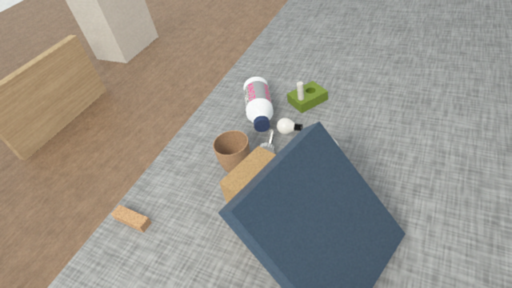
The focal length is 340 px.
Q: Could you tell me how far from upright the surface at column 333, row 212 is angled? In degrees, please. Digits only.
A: 43
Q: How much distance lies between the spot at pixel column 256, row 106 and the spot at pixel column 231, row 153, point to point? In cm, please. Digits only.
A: 9.9
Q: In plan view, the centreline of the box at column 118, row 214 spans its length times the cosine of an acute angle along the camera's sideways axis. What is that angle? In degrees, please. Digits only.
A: 28
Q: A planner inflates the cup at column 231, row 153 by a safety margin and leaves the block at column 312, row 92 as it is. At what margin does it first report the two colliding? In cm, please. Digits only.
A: 14.4
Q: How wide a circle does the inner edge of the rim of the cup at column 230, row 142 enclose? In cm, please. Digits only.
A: 5.7
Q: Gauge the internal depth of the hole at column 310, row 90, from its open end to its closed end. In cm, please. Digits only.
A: 1.0
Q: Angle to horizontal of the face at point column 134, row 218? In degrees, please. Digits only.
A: 0
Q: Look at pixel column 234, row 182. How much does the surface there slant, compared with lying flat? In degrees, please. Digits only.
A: 0
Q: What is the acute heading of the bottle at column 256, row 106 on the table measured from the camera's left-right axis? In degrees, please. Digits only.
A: 85
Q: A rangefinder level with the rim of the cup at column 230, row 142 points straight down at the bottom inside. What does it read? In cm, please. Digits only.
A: 4.8
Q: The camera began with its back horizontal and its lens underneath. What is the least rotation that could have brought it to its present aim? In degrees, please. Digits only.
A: 46
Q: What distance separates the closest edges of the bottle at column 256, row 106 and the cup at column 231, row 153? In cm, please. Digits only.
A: 4.1
